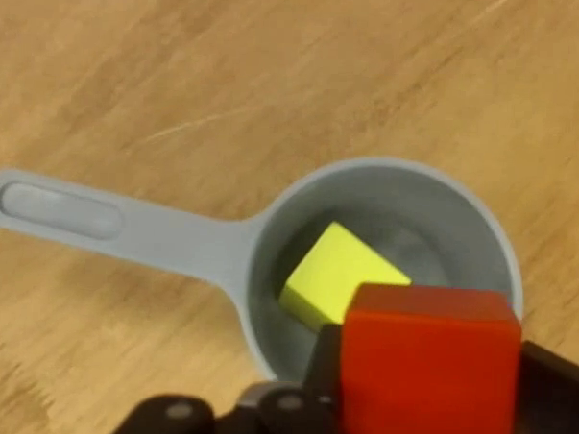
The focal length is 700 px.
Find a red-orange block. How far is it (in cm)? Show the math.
Location: (429, 387)
Opposite edges: (339, 363), (517, 380)
Size in the image = √((517 - 339)² + (380 - 363)²) = 179 px
Physical size ≈ 3.4 cm
Depth = focal length × physical size / size in the image = 700 × 3.4 / 179 = 13.3 cm
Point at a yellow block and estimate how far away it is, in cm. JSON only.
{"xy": [340, 273], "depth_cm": 23.7}
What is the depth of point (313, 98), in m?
0.284
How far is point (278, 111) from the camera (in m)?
0.283
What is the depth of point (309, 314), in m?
0.252
